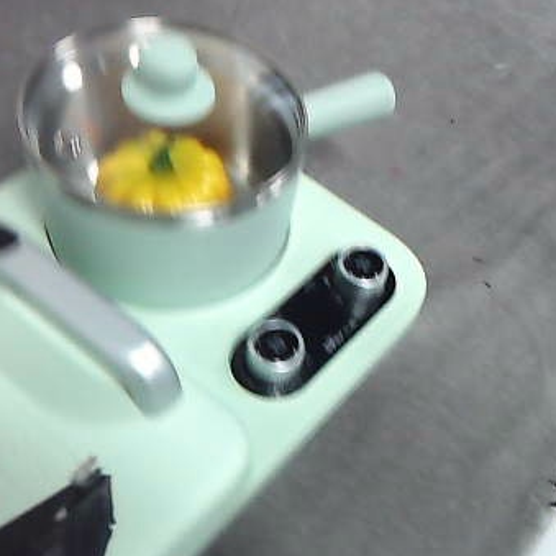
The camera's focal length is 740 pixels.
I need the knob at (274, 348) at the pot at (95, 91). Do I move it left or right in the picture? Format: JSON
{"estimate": "left"}

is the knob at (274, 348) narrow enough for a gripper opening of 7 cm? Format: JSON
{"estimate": true}

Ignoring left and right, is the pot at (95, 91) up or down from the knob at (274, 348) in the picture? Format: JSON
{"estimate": "up"}

